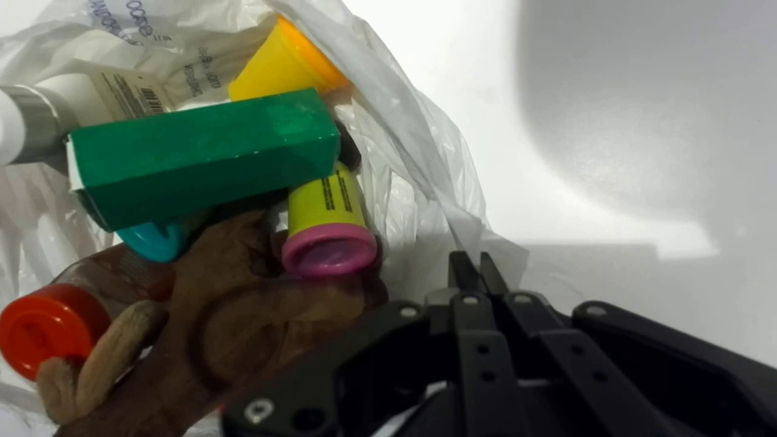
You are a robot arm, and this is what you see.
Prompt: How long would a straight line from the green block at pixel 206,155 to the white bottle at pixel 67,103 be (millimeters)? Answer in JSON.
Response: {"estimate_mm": 61}

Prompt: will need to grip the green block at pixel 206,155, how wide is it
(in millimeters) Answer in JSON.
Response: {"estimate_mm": 44}

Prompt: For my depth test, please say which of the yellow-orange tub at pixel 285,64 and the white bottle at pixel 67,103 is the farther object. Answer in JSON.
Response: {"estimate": "yellow-orange tub"}

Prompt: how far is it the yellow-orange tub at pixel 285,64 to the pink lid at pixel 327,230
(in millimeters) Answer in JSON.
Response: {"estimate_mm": 86}

